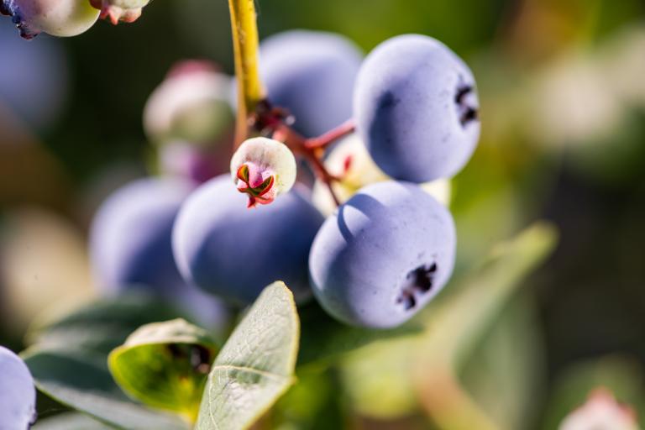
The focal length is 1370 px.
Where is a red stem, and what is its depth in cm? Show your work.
Pixel: (298, 141)
Endpoints: (255, 108), (338, 178)
Span in pixels = √((338 − 255)² + (178 − 108)²) = 109 px
Actual span ≈ 1.1 cm
Depth = focal length × actual span / span in pixels = 1370 × 1.1 / 109 = 13.8 cm
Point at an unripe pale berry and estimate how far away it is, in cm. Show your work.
Pixel: (360, 175)
Endpoints: (317, 180), (449, 184)
Span in pixels = √((449 − 317)² + (184 − 180)²) = 132 px
Actual span ≈ 1.4 cm
Depth = focal length × actual span / span in pixels = 1370 × 1.4 / 132 = 14.5 cm
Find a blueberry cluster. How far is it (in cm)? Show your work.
Pixel: (285, 216)
Endpoints: (94, 253), (477, 125)
Span in pixels = √((477 − 94)² + (253 − 125)²) = 404 px
Actual span ≈ 4.0 cm
Depth = focal length × actual span / span in pixels = 1370 × 4.0 / 404 = 13.6 cm
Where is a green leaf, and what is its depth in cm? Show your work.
Pixel: (442, 334)
Endpoints: (356, 410), (553, 230)
Span in pixels = √((553 − 356)² + (410 − 230)²) = 267 px
Actual span ≈ 3.8 cm
Depth = focal length × actual span / span in pixels = 1370 × 3.8 / 267 = 19.5 cm
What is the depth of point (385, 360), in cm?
20.4
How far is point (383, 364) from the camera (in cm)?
20.3
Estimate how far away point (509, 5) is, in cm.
25.3
